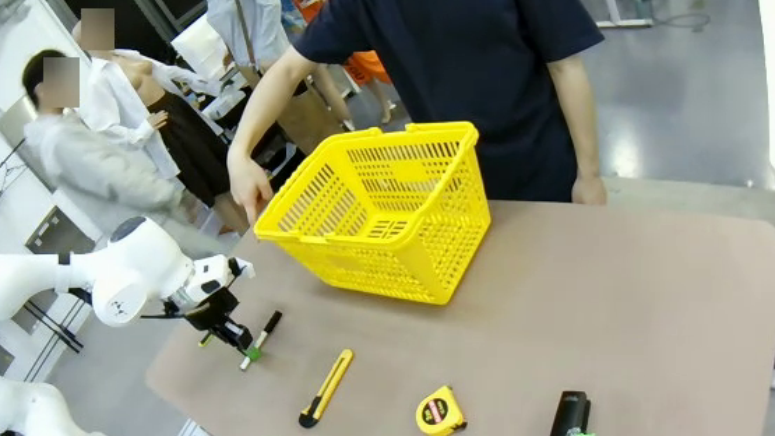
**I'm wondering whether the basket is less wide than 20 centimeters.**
No.

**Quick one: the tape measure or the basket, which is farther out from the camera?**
The basket.

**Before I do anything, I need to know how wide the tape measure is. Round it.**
Approximately 6 centimeters.

